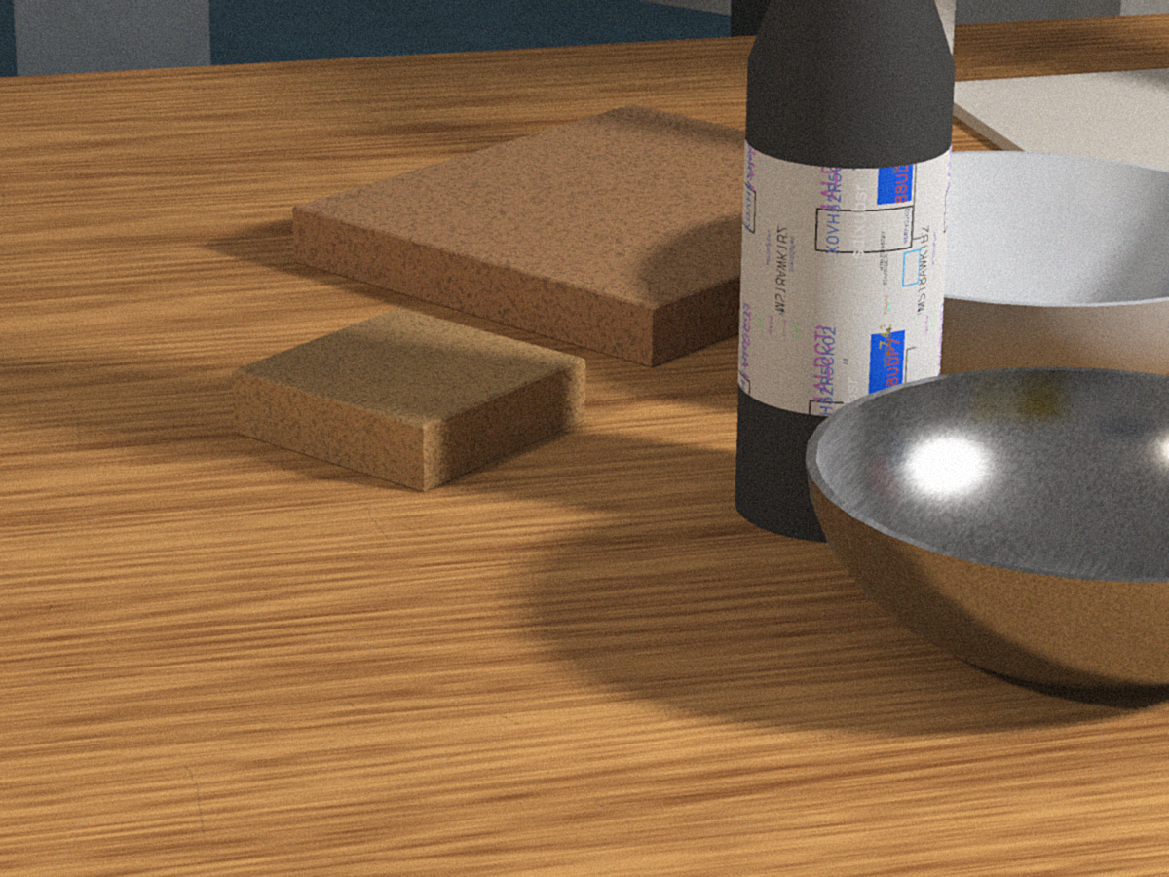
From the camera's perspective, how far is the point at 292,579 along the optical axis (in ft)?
3.011

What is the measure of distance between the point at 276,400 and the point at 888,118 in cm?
22.6

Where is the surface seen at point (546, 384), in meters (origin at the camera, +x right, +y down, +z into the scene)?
(-0.012, -0.017, 1.017)

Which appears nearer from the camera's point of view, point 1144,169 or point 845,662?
point 845,662

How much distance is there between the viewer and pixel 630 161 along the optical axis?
1.242m

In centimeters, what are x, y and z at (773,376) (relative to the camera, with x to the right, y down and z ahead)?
(5.5, -1.8, 93.6)

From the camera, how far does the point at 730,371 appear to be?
1.084 m

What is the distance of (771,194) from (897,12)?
0.209 ft

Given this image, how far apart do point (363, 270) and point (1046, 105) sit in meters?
0.367

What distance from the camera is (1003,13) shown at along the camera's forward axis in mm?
4705

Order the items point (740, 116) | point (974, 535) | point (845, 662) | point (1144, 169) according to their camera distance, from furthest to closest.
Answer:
point (740, 116) → point (1144, 169) → point (974, 535) → point (845, 662)

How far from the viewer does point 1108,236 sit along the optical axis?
44.96 inches

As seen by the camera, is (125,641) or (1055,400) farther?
(1055,400)

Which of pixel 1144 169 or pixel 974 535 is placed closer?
pixel 974 535

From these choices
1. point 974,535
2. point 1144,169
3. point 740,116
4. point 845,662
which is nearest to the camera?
point 845,662

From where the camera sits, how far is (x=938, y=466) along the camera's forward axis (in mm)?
931

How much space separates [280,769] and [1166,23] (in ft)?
2.873

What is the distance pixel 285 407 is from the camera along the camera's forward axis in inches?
39.62

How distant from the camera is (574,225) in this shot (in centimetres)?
116.3

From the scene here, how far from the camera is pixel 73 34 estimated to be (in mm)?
4150

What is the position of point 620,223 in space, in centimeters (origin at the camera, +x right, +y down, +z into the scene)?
(1.3, -7.8, 116.6)

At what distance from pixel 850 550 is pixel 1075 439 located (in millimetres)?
129

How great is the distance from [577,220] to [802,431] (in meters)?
0.253
